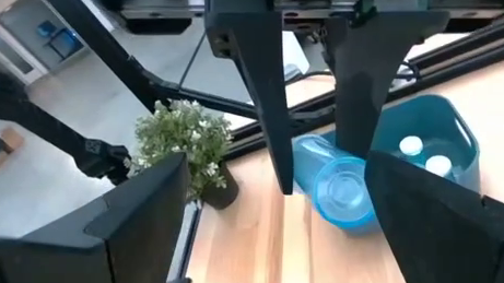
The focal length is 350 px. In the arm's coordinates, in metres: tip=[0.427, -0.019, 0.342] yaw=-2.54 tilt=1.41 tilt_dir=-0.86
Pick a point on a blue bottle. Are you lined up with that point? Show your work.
Blue bottle: pixel (340, 192)
Spot straight below the gripper: (301, 195)
Offset right in the image ≈ 0.012 m
Offset up in the image ≈ -0.001 m
Image right, in the arm's axes = (cos(yaw), sin(yaw)) = (cos(-2.54), sin(-2.54)) = (-0.824, -0.566)
Image up, in the arm's axes = (-sin(yaw), cos(yaw)) = (0.566, -0.824)
Move = offset right × image right + offset up × image up = 0.012 × (-0.824, -0.566) + (-0.001) × (0.566, -0.824) = (-0.010, -0.006) m
Goal = tip + move = (0.427, -0.019) + (-0.010, -0.006) = (0.417, -0.025) m
Length of the move = √((-0.010)² + (-0.006)²) = 0.012 m
Lined up (within 0.02 m)? 0.012 < 0.02, so yes
